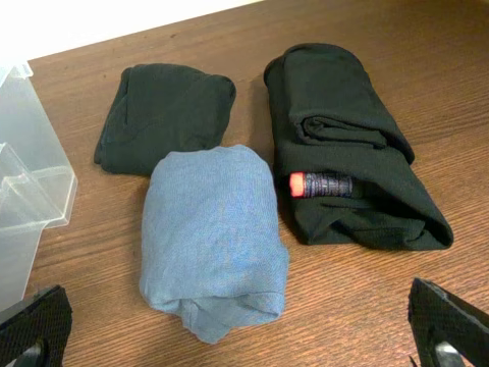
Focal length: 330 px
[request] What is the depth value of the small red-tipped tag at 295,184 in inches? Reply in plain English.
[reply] The depth of the small red-tipped tag at 295,184 is 9.7 inches.
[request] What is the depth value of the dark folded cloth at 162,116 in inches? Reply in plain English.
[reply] The depth of the dark folded cloth at 162,116 is 11.7 inches.
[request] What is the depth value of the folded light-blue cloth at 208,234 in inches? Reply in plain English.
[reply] The depth of the folded light-blue cloth at 208,234 is 7.6 inches.
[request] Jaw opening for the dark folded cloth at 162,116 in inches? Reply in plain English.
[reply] The span of the dark folded cloth at 162,116 from edge to edge is 4.3 inches.
